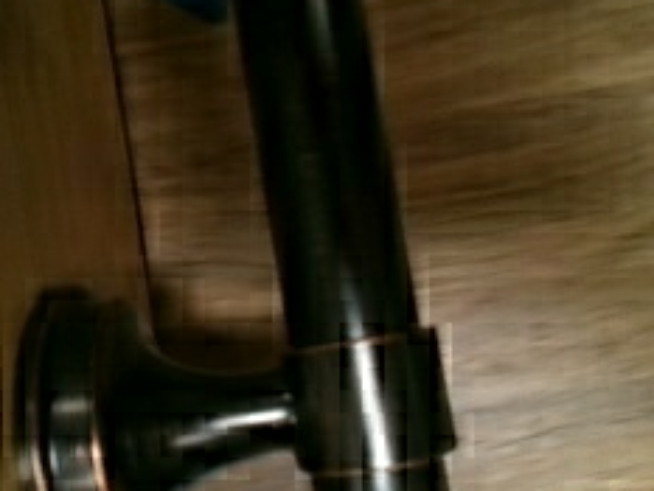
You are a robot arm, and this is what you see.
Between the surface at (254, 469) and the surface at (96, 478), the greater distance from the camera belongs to the surface at (254, 469).
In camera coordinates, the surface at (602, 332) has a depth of 202 mm.
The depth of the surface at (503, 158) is 205 mm.
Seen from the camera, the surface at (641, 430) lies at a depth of 200 mm.
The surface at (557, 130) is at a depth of 205 mm.
